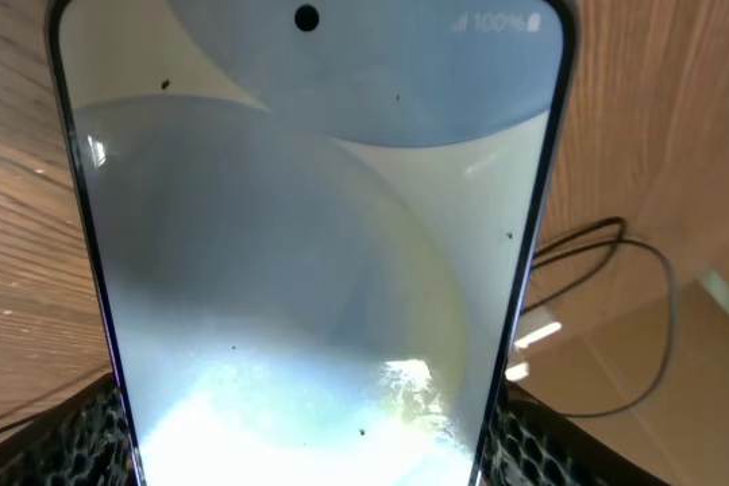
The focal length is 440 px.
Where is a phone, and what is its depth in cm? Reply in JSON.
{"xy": [312, 141], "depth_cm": 6.7}
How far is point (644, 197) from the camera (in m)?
0.335
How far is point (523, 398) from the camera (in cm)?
8.0
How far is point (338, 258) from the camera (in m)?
0.074
